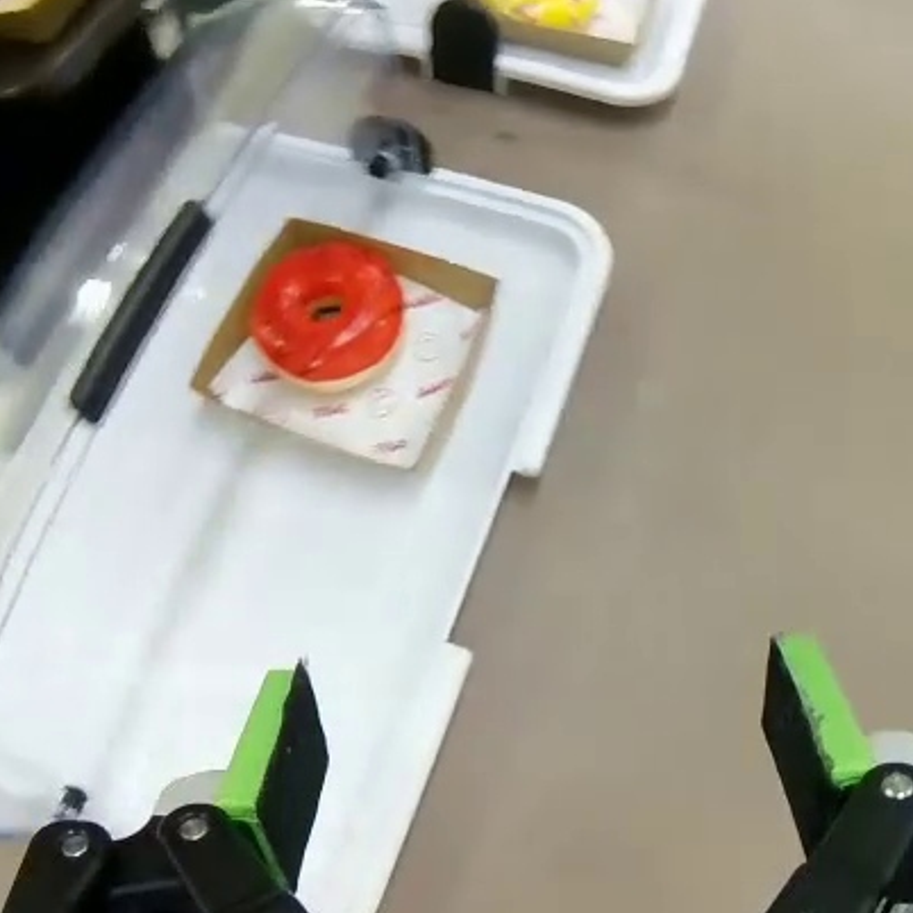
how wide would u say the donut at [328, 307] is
8.9 cm
